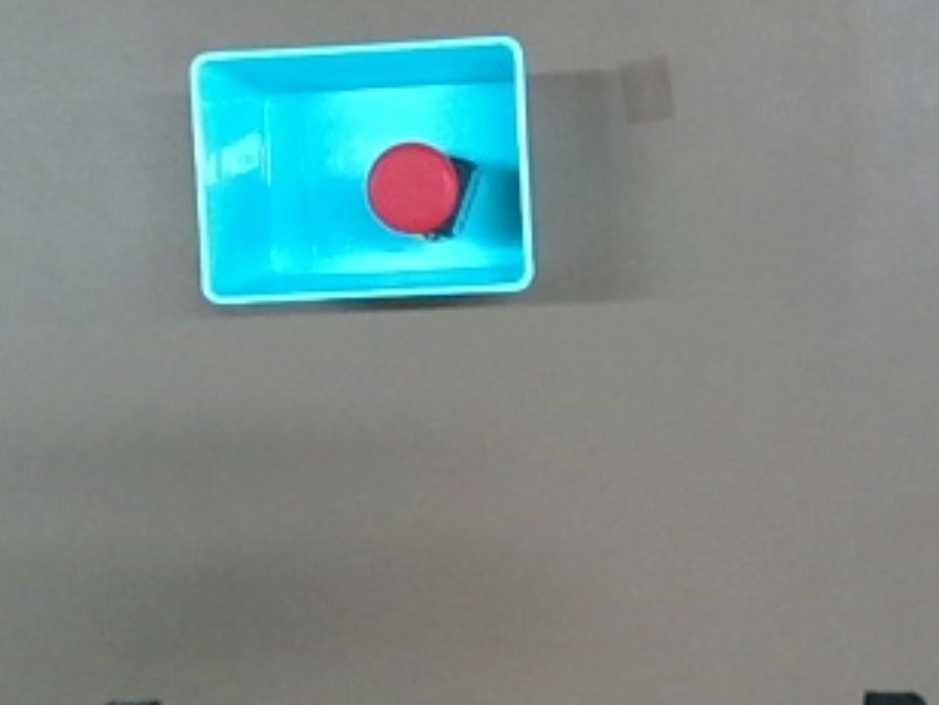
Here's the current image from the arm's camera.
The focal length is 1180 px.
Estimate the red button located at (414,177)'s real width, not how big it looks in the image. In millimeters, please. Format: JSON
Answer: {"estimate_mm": 38}
